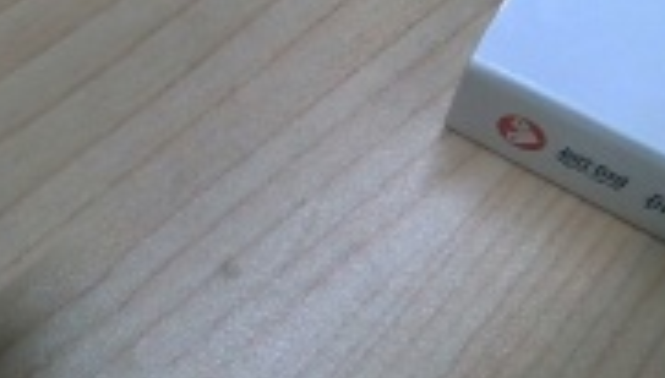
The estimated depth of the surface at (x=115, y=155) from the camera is 108 mm.
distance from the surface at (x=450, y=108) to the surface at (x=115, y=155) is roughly 46 mm
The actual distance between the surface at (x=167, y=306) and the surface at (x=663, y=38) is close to 70 mm.
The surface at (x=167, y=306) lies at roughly 99 mm from the camera.
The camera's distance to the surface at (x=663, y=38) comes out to 101 mm.
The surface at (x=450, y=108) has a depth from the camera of 111 mm.
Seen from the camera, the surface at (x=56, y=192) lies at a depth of 105 mm.
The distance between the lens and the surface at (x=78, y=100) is 112 mm.
